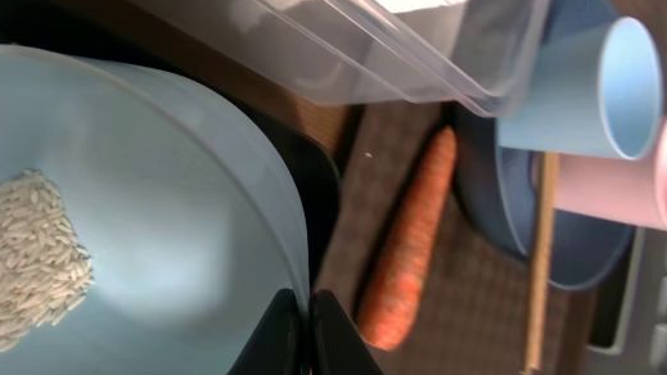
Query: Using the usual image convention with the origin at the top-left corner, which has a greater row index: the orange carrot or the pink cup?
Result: the orange carrot
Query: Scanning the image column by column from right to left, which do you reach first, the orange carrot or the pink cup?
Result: the pink cup
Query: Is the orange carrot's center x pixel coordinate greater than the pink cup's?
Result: no
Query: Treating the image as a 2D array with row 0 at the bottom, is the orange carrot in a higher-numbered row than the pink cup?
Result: no
